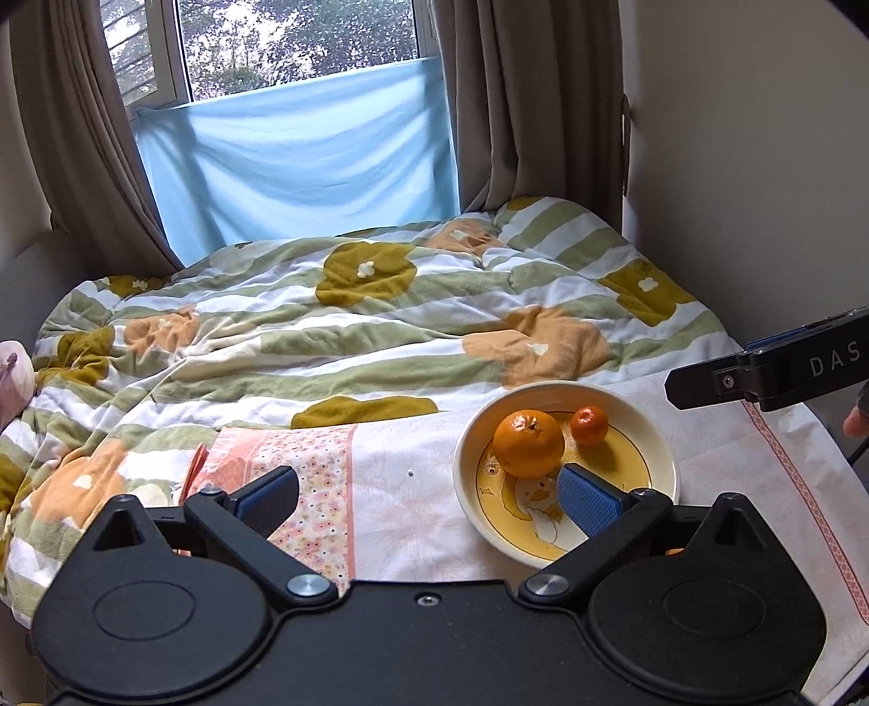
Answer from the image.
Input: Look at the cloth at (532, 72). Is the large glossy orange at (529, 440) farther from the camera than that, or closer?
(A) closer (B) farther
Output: A
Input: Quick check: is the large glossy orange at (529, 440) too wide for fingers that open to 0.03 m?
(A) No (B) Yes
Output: B
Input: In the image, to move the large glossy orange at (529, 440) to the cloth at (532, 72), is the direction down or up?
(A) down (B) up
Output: B
